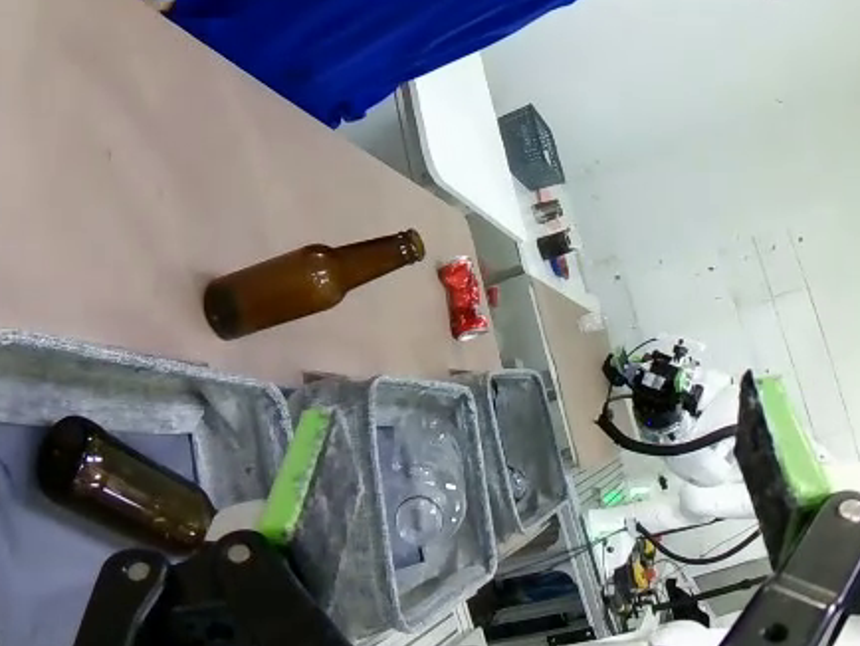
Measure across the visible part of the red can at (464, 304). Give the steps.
Physical size ≈ 12.3 cm
Opposite edges: (453, 260), (473, 337)
Size in pixels = √((473 − 453)² + (337 − 260)²) = 80 px
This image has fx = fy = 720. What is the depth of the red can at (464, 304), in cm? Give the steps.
Distance = focal length × physical size / size in pixels = 720 × 12.3 / 80 = 110.7 cm
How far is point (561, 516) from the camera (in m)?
1.974
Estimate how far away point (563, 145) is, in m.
3.741
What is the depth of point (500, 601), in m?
2.299
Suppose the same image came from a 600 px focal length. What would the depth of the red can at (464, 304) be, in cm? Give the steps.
Distance = focal length × physical size / size in pixels = 600 × 12.3 / 80 = 92.2 cm
